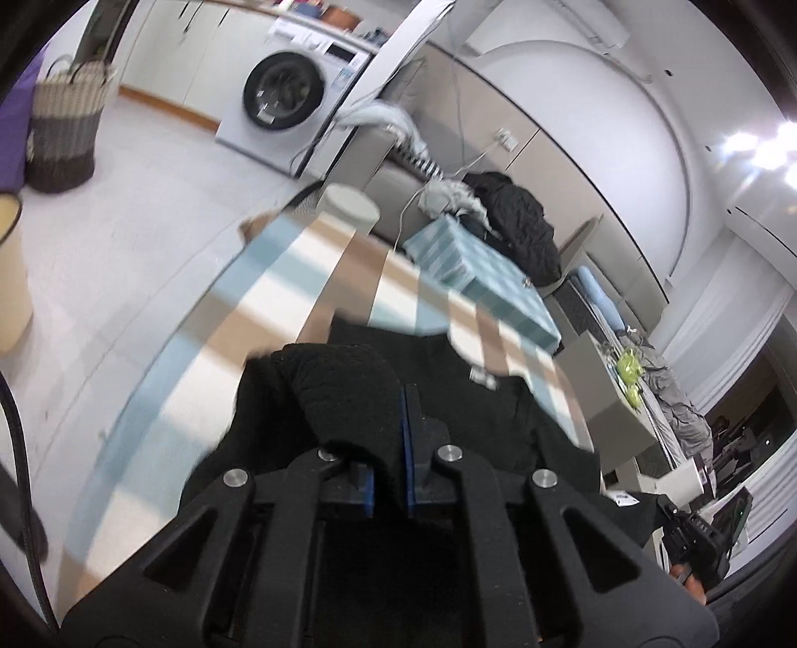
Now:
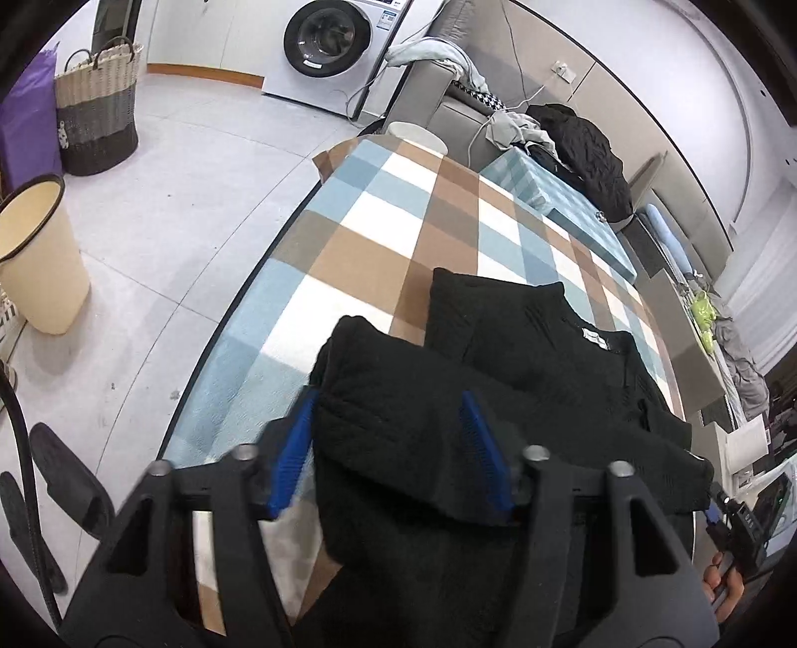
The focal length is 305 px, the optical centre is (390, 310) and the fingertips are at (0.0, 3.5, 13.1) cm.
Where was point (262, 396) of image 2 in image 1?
[156, 453]
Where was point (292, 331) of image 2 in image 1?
[184, 399]
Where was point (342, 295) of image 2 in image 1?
[229, 371]
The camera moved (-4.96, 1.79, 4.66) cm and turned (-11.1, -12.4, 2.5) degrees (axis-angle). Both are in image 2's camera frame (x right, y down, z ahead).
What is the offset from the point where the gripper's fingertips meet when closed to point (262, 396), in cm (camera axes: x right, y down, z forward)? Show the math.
Same point in image 1: (156, 453)
Lens distortion: too large to triangulate
Estimated depth ≈ 16.4 cm
Right of the camera ≈ -7.6 cm
Down from the camera ≈ 5.1 cm
From the fingertips = (right, down, depth) − fingertips = (-7.6, 5.1, 16.4) − (0.0, 3.5, 13.1) = (-7.6, 1.6, 3.3) cm
Between the fingers? no
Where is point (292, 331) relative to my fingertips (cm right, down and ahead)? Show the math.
Same point in image 1: (184, 399)
Lens distortion: too large to triangulate
Estimated depth ≈ 19.6 cm
Right of the camera ≈ -6.5 cm
Down from the camera ≈ 1.4 cm
From the fingertips = (right, down, depth) − fingertips = (-6.5, 1.4, 19.6) − (0.0, 3.5, 13.1) = (-6.5, -2.1, 6.5) cm
Between the fingers? no
